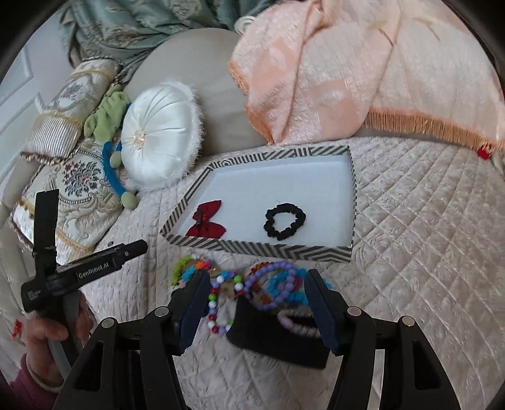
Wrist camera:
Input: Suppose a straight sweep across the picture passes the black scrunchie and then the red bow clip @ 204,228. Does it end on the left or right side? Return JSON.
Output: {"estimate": "left"}
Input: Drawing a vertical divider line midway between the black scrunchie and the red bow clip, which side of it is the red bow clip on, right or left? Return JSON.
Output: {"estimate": "left"}
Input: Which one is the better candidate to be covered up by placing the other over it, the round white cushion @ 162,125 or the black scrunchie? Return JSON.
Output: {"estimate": "the black scrunchie"}
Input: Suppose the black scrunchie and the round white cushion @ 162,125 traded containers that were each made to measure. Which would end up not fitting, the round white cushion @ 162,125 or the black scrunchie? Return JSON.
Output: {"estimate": "the round white cushion"}
